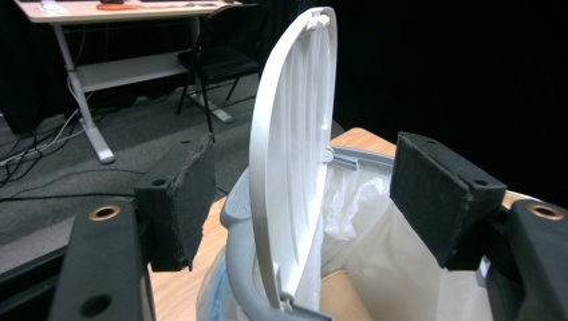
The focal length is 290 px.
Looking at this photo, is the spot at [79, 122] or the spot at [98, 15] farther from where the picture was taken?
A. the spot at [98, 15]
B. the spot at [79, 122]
B

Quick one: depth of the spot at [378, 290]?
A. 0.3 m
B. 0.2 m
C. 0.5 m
A

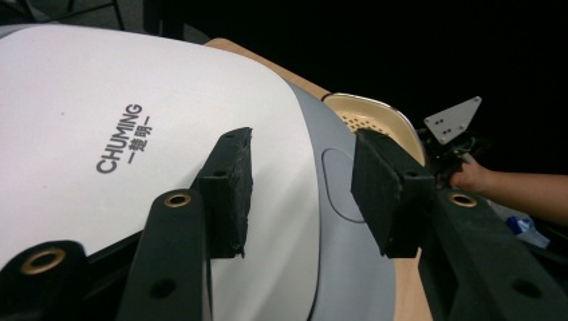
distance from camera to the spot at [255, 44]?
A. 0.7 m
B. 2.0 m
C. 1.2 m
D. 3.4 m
C

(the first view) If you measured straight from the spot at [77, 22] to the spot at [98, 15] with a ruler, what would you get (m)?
0.1 m

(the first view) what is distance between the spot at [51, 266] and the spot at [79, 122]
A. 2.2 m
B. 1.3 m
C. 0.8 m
A

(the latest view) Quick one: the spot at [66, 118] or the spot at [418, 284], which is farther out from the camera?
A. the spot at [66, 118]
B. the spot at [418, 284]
B

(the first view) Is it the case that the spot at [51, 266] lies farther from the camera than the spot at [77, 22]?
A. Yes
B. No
B

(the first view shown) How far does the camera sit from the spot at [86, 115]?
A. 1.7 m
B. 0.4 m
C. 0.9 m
A

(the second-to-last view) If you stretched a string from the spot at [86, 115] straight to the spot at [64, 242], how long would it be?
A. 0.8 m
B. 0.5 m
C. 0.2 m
A

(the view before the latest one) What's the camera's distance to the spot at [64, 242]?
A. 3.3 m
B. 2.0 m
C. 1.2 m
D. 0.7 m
C

